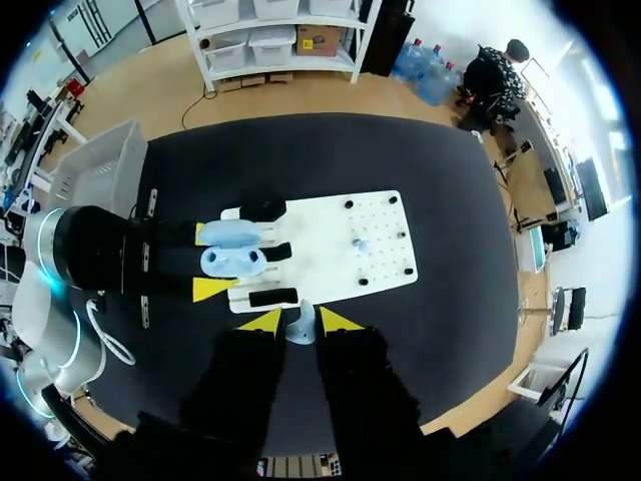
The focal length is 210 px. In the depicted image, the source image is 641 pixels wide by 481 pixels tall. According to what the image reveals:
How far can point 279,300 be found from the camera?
27.0 cm

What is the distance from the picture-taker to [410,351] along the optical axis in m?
0.29

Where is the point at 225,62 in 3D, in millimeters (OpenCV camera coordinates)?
(-580, -1209, 1043)

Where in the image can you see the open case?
[233, 252]

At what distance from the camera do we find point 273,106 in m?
1.26

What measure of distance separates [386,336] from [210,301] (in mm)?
277

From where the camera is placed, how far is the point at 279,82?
131.7cm

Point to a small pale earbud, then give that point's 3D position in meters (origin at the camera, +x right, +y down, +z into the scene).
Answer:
(299, 332), at (-0.004, 0.045, 0.091)

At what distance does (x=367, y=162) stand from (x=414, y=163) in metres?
0.10

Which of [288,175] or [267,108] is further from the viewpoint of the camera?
[267,108]

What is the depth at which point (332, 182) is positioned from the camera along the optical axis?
13.42 inches

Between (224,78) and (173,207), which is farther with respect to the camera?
(224,78)

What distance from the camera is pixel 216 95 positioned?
1.26 meters

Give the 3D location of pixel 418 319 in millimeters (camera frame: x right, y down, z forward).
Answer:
(184, 143, 301)

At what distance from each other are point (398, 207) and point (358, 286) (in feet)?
0.48

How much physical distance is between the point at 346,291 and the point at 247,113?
1380 millimetres

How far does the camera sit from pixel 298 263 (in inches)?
11.88

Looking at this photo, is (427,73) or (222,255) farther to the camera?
(427,73)

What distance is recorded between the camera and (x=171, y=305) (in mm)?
276
